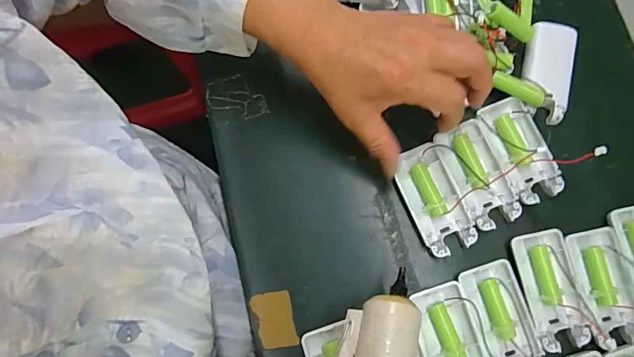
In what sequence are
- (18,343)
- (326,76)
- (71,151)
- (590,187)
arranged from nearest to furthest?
(18,343), (71,151), (326,76), (590,187)

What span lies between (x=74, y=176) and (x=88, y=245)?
44mm

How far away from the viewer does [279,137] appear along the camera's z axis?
392mm

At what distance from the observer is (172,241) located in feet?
0.928

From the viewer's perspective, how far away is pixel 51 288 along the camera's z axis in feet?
0.735

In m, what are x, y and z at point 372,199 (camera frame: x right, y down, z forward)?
(0.050, 0.019, 0.369)

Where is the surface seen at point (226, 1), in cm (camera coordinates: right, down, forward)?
(-6.2, -12.3, 31.1)

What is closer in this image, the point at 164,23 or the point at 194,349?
the point at 194,349

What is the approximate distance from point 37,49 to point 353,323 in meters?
0.229

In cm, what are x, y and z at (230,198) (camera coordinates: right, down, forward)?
(-7.4, 1.9, 37.7)

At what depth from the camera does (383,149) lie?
1.083 ft

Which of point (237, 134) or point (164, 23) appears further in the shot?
point (237, 134)

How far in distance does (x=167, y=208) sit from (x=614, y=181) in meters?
0.370

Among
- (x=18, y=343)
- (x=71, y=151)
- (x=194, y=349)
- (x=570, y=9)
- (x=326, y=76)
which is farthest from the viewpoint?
(x=570, y=9)

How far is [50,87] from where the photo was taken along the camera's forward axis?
0.236m

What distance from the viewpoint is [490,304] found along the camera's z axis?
1.068 ft

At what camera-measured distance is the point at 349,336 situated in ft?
0.881

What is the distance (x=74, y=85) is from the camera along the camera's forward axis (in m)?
0.243

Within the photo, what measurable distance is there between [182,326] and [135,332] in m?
0.029

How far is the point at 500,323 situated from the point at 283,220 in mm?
200

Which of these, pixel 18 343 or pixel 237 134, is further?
pixel 237 134

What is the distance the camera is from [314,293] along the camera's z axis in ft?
1.155

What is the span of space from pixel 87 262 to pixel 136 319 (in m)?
0.064
